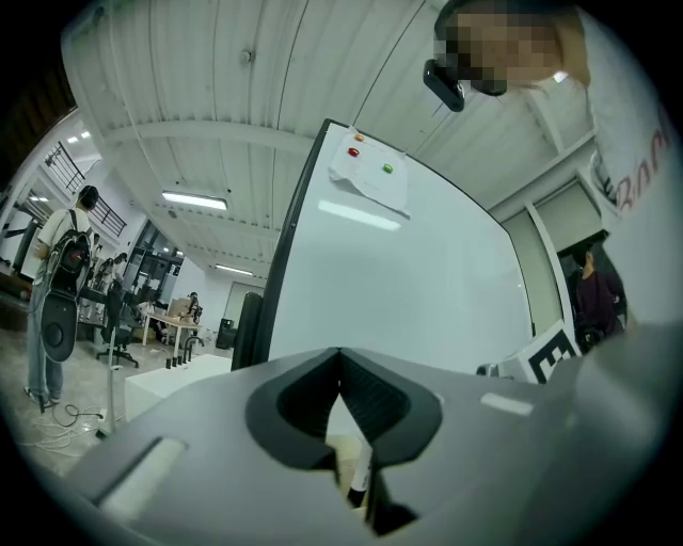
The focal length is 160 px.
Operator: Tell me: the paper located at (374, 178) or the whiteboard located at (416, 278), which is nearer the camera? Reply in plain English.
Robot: In the depth comparison of the paper located at (374, 178) and the whiteboard located at (416, 278), the closer one is the whiteboard.
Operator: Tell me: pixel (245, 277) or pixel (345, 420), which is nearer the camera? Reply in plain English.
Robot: In the depth comparison of pixel (245, 277) and pixel (345, 420), the closer one is pixel (345, 420).
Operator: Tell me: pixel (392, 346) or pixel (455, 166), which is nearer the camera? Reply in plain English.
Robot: In the depth comparison of pixel (392, 346) and pixel (455, 166), the closer one is pixel (392, 346).
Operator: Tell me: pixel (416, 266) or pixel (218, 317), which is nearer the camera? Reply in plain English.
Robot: In the depth comparison of pixel (416, 266) and pixel (218, 317), the closer one is pixel (416, 266).
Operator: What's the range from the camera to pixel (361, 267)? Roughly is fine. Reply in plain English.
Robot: Pixel (361, 267) appears at a camera distance of 249 mm.
